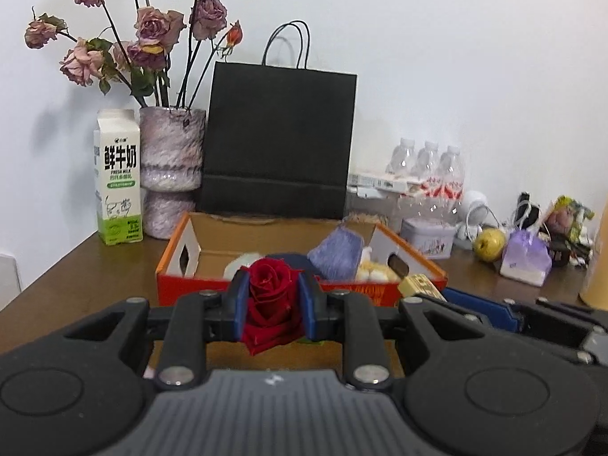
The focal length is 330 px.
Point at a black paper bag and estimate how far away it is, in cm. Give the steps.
Pixel: (278, 129)
Edges: (205, 136), (349, 148)
Size in the image = √((349 - 205)² + (148 - 136)²) = 144 px
Real size ≈ 25.5 cm
Depth = focal length × real size / size in the image = 330 × 25.5 / 144 = 58.4 cm
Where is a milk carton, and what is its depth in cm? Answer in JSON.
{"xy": [117, 137], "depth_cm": 51.3}
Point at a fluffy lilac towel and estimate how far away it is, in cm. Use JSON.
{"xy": [337, 256], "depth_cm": 43.2}
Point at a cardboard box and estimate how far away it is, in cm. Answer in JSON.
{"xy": [206, 242], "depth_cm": 54.8}
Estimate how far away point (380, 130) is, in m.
0.69
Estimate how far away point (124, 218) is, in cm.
55.0
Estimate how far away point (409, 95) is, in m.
0.68
